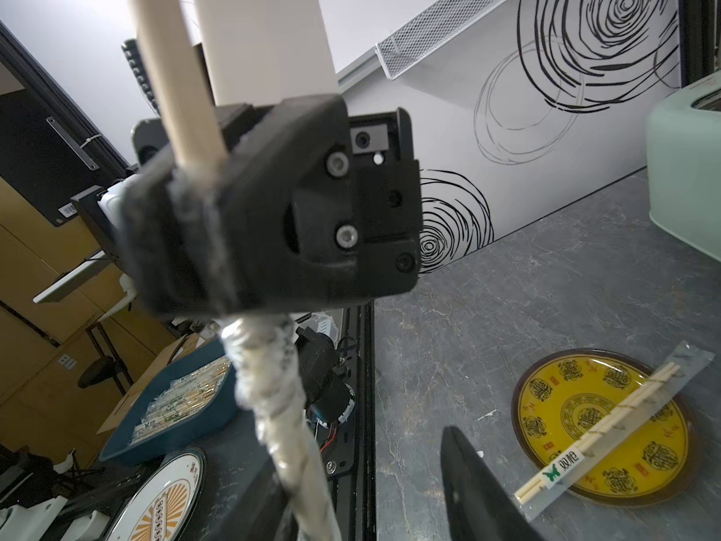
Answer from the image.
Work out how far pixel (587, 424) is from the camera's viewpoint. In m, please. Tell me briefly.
The z-distance from the camera to pixel (587, 424) is 0.302 meters.
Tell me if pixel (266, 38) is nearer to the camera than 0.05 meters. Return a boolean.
false
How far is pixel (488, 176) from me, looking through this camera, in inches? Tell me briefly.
Pixel (488, 176) is at a depth of 24.4 inches.
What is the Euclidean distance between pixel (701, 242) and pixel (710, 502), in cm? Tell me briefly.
The straight-line distance between pixel (701, 242) and pixel (710, 502) is 26.7 centimeters.
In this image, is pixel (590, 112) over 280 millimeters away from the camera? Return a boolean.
true
